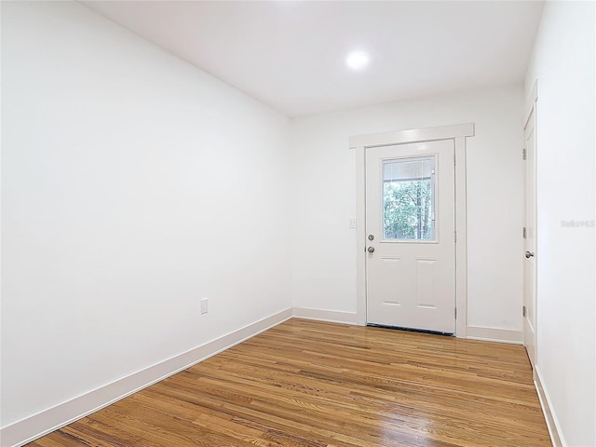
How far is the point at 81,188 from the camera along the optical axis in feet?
7.14

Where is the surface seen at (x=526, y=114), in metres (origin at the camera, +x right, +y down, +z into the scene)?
(1.95, -0.93, 3.05)

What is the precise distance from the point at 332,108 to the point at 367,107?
1.29 ft

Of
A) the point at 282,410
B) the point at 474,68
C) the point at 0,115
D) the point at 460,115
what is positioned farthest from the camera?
the point at 460,115

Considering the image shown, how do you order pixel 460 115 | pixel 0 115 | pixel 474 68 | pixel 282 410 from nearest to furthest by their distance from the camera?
pixel 0 115, pixel 282 410, pixel 474 68, pixel 460 115

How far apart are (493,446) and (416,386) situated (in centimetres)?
71

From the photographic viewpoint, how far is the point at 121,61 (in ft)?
7.98

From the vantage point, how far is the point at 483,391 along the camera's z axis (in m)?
2.41

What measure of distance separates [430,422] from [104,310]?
2.11 meters

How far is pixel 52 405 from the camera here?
2012mm

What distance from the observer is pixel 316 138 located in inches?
171

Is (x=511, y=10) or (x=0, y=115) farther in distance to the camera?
(x=511, y=10)

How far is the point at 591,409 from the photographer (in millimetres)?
1228

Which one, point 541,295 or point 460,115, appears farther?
point 460,115

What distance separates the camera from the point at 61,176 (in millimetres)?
2078

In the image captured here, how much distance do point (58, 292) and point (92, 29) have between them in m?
1.64

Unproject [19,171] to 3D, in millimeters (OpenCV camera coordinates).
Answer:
(-1470, -272, 1880)

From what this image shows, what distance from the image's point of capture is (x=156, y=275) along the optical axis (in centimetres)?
268

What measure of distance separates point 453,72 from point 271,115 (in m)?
1.96

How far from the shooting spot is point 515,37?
256 cm

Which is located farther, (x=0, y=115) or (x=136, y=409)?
(x=136, y=409)

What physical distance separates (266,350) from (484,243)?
2.36 metres

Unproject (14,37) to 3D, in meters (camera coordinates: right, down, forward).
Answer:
(-1.49, -0.97, 1.87)
